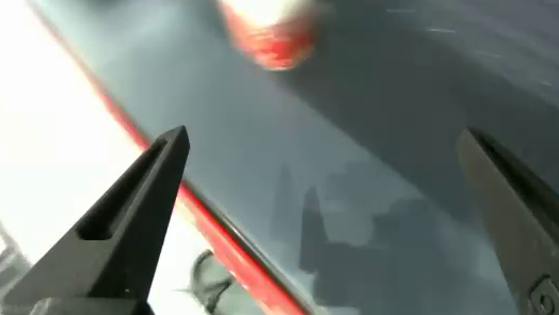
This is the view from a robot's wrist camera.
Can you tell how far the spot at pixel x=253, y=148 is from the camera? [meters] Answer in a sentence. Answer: The range from the camera to the spot at pixel x=253, y=148 is 0.332 m.
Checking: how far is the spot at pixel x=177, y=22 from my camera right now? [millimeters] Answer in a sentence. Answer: Along the camera's viewing axis, the spot at pixel x=177, y=22 is 424 mm out.
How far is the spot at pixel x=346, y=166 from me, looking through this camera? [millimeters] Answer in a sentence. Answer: Along the camera's viewing axis, the spot at pixel x=346, y=166 is 313 mm out.
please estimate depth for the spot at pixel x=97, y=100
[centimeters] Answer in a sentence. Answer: From where the picture was taken, the spot at pixel x=97, y=100 is about 38.7 cm away.
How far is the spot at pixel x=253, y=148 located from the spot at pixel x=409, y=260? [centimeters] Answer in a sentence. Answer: In the real scene, the spot at pixel x=253, y=148 and the spot at pixel x=409, y=260 are separated by 16.4 cm, point to point.
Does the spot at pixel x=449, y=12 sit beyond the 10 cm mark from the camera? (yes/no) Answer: yes
